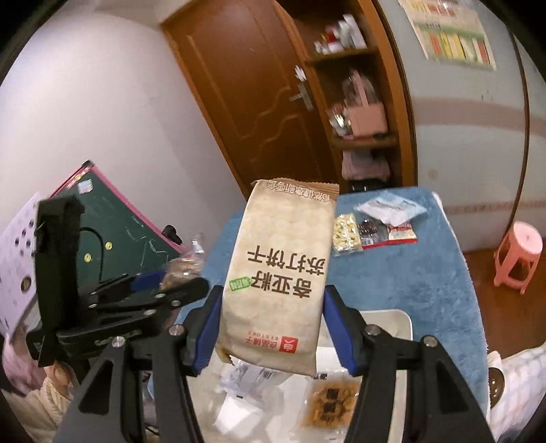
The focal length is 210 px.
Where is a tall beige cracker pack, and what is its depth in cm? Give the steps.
Location: (280, 269)
Edge pixels: (228, 268), (325, 281)
Apparent span = √((325 - 228)² + (281 - 268)²) = 98 px
Physical span ≈ 5.2 cm
Distance from the camera = focal length · physical span / apparent span = 210 · 5.2 / 98 = 11.1 cm
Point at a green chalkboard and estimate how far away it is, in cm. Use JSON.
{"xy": [113, 232], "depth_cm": 64.2}
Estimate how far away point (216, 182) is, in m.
1.535
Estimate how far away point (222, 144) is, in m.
1.559
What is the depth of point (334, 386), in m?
0.217
